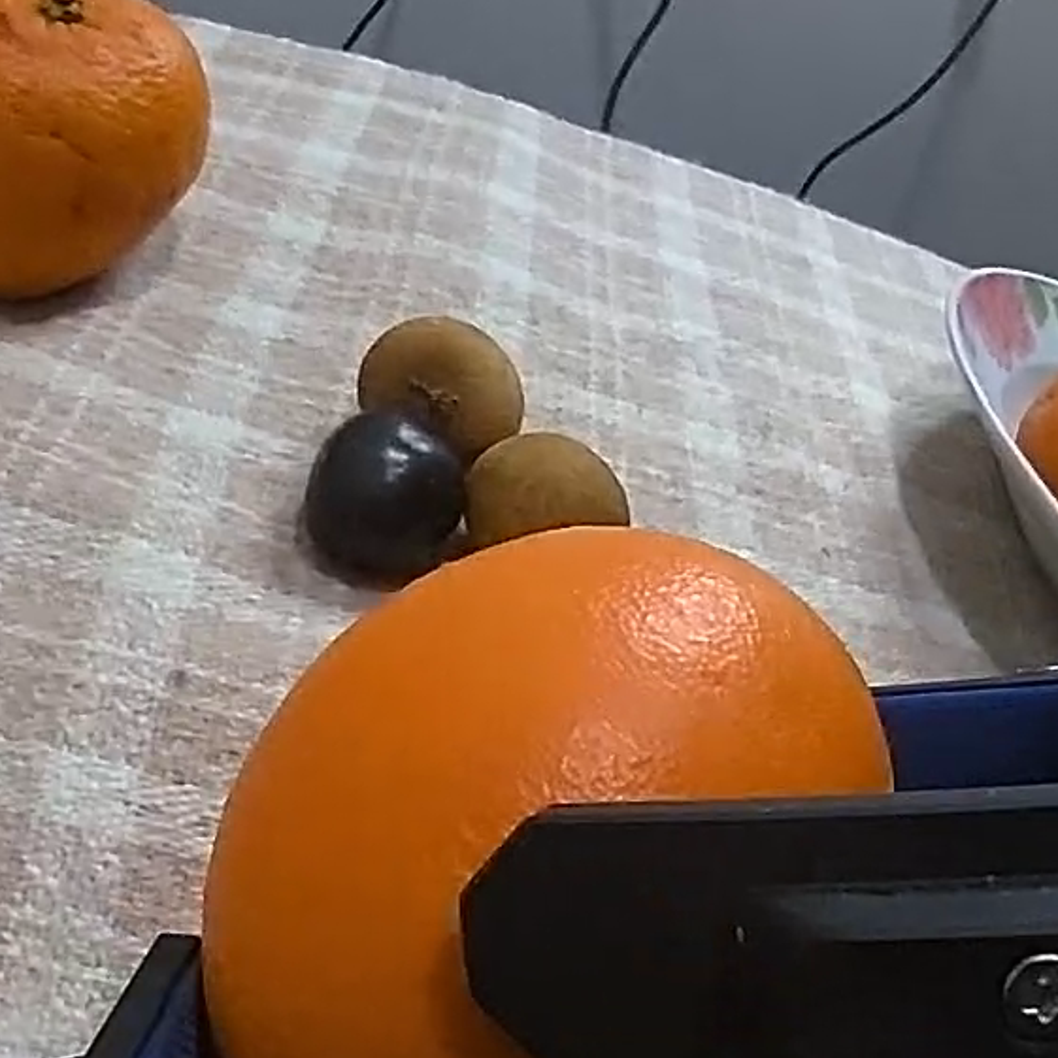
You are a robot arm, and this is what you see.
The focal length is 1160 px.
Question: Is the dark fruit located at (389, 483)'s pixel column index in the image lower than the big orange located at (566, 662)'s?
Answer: yes

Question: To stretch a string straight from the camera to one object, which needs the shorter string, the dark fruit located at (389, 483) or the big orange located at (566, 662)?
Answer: the big orange

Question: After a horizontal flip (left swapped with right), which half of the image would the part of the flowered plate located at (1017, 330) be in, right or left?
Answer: left

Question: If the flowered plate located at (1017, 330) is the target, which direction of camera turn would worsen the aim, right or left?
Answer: left

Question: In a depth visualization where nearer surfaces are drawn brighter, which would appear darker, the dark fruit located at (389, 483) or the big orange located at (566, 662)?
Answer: the dark fruit

